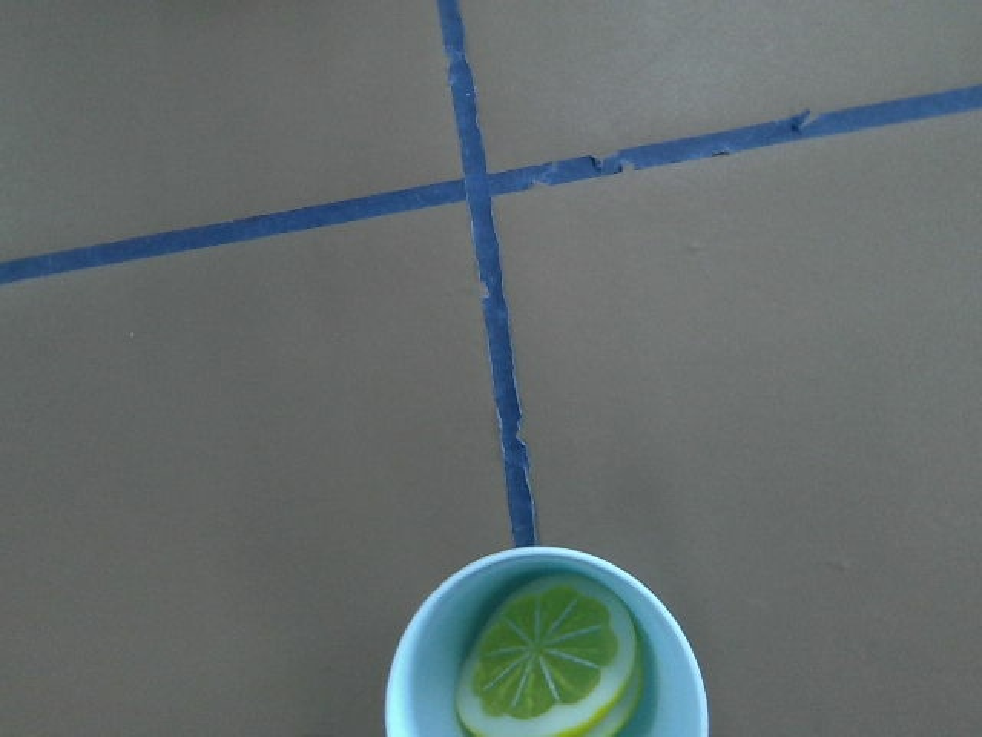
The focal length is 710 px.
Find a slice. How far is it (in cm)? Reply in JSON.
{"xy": [550, 664], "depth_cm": 21.9}
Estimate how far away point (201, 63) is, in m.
0.317
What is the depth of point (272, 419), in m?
0.280
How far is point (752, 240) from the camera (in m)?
0.273
